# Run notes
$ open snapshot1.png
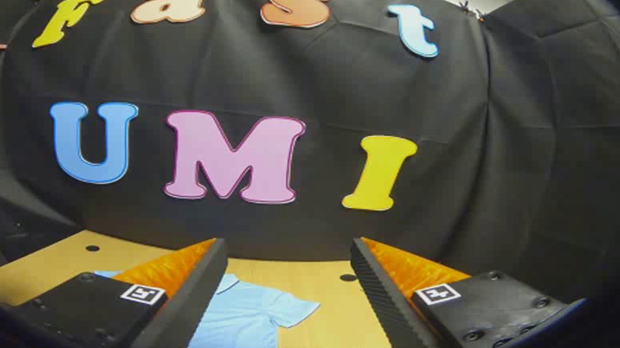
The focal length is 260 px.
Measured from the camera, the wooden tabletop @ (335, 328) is 56.4 centimetres away.
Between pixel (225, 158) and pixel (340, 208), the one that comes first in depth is pixel (225, 158).
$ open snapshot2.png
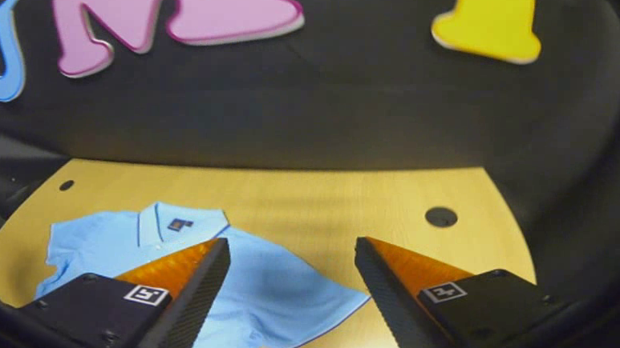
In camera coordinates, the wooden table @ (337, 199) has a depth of 45.1 centimetres.
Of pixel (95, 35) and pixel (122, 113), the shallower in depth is pixel (95, 35).
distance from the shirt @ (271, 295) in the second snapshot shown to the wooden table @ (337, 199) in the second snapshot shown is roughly 21.9 centimetres
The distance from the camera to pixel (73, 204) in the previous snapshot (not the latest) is 55.7 centimetres.
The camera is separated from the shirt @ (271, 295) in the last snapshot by 30.6 centimetres.
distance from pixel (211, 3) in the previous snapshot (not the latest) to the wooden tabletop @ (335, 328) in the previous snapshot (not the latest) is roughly 109.9 centimetres
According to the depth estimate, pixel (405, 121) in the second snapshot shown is 38.9 centimetres from the camera.
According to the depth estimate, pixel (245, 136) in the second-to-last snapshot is 64.7 centimetres from the camera.
